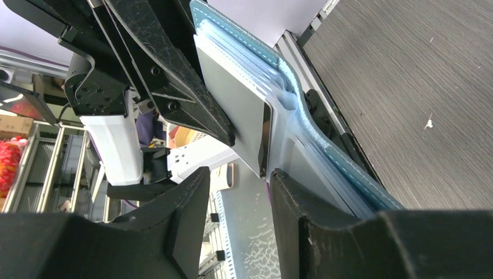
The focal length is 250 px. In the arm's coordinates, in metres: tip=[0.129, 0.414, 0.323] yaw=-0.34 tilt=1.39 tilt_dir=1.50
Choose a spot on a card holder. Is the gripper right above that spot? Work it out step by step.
Card holder: pixel (341, 183)
Spot straight below the gripper: (258, 176)
Error right in the image: about 0.065 m
Error up in the image: about -0.017 m
Image right, in the arm's axes = (cos(yaw), sin(yaw)) = (cos(-0.34), sin(-0.34)) = (0.943, -0.333)
Image up, in the arm's axes = (-sin(yaw), cos(yaw)) = (0.333, 0.943)
Move = error right * image right + error up * image up = 0.065 * (0.943, -0.333) + (-0.017) * (0.333, 0.943) = (0.056, -0.038) m
New position = tip + move = (0.129, 0.414) + (0.056, -0.038) = (0.185, 0.376) m
Length of the move = sqrt(0.056^2 + (-0.038)^2) = 0.068 m
Lined up (within 0.02 m)? 0.068 >= 0.02, so no
